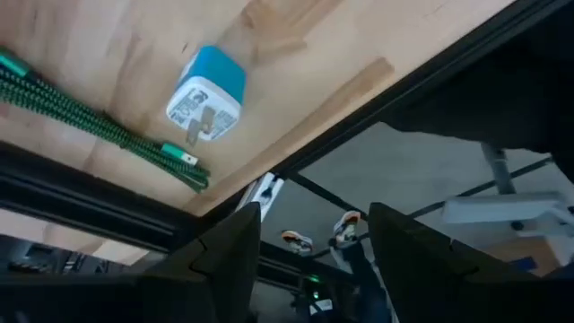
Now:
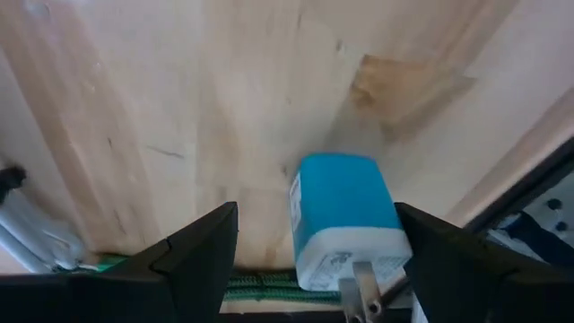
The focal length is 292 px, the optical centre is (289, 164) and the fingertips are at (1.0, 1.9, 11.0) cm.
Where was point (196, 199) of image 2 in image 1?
[112, 37]
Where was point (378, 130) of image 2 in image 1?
[251, 49]
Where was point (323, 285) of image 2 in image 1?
[180, 119]
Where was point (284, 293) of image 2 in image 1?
[145, 151]
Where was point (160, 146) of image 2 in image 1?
out of view
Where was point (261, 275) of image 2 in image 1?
[130, 137]
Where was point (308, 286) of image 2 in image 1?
[171, 116]
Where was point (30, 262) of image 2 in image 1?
out of view
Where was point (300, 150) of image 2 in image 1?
[201, 40]
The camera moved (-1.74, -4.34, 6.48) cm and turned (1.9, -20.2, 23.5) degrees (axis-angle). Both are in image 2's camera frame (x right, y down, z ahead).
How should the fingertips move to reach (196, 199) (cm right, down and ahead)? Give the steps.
Match in image 1: (112, 37)
Lens distortion: small
With the camera's turn undone = (112, 37) rotated by (-1.9, 20.2, -23.5) degrees = (204, 115)
Shift in y = 115 - 199 = -84 px
Pixels from centre = 115 - 164 = -49 px
Depth = (focal length · move down - pixels from centre · move ahead) / shift = (292 · (-4.34) - (-49) · 6.48) / (-84) = (-1267.28 - (-317.52)) / (-84) = -949.76 / (-84) = 11.3 cm
Right of the camera = (x - centre x) · depth / focal length = (196 - 289) · 11.3 / 292 = -3.6 cm
Down from the camera = (y - centre y) · depth / focal length = (199 - 164) · 11.3 / 292 = 1.4 cm
Offset = (right, down, depth) - fingertips = (-3.6, 1.4, 11.3) - (1.0, 1.9, 11.0) = (-4.6, -0.5, 0.3) cm
Would the fingertips close on that exact spot? maybe
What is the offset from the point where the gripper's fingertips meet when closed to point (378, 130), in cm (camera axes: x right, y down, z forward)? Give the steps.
Match in image 1: (251, 49)
Lens distortion: small
With the camera's turn undone = (251, 49) rotated by (-1.9, 20.2, -23.5) degrees = (312, 64)
Shift in x = 312 - 378 = -66 px
Pixels from centre = 312 - 289 = 23 px
Depth = (focal length · move right - pixels from centre · move ahead) / shift = (292 · (-1.74) - 23 · 6.48) / (-66) = (-508.08 - 149.04) / (-66) = -657.12 / (-66) = 10.0 cm
Right of the camera = (x - centre x) · depth / focal length = (378 - 289) · 10.0 / 292 = 3.0 cm
Down from the camera = (y - centre y) · depth / focal length = (130 - 164) · 10.0 / 292 = -1.2 cm
Offset = (right, down, depth) - fingertips = (3.0, -1.2, 10.0) - (1.0, 1.9, 11.0) = (2.0, -3.1, -1.0) cm
Would the fingertips close on that exact spot? no
